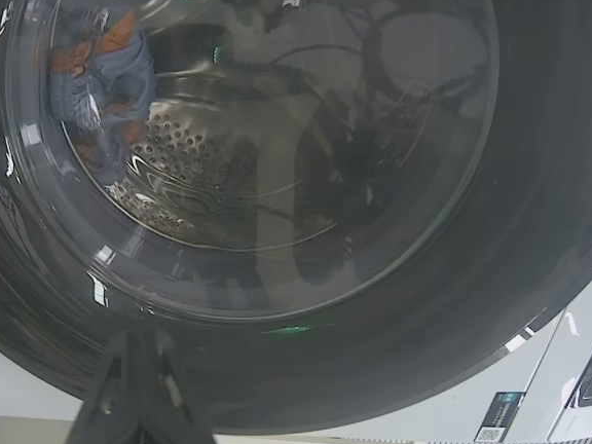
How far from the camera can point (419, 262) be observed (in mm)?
345

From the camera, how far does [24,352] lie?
0.32 m

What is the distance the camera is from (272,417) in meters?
0.38

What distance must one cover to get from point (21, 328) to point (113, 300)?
0.230 feet

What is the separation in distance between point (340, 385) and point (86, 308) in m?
0.19

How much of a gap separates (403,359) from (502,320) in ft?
0.20

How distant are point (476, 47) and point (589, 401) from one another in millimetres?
311

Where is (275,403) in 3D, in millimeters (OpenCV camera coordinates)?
(-13, 133, 371)

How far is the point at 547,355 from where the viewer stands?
41.4 centimetres

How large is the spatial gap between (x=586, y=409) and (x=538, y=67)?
0.30 metres

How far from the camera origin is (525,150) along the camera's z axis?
0.31 meters

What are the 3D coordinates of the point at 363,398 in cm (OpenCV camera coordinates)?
(4.6, 12.3, 36.7)

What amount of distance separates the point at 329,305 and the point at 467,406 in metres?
0.16

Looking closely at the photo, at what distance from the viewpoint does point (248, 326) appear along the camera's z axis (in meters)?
0.37

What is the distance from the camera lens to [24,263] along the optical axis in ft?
1.01

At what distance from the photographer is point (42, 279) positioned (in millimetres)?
317

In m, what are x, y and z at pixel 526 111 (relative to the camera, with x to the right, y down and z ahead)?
(0.117, -0.057, 0.306)

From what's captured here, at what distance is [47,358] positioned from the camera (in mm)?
332
